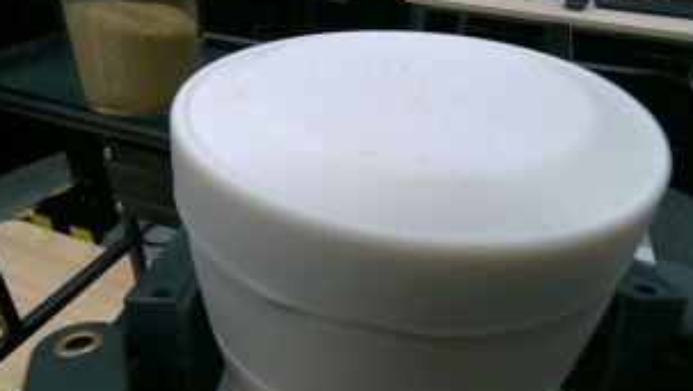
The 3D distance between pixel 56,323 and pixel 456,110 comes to 0.501 m.
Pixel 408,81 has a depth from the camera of 0.075 m.
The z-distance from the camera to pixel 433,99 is 0.071 m.
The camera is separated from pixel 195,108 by 0.065 m.
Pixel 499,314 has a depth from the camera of 0.053 m.
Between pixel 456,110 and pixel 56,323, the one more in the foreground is pixel 456,110.
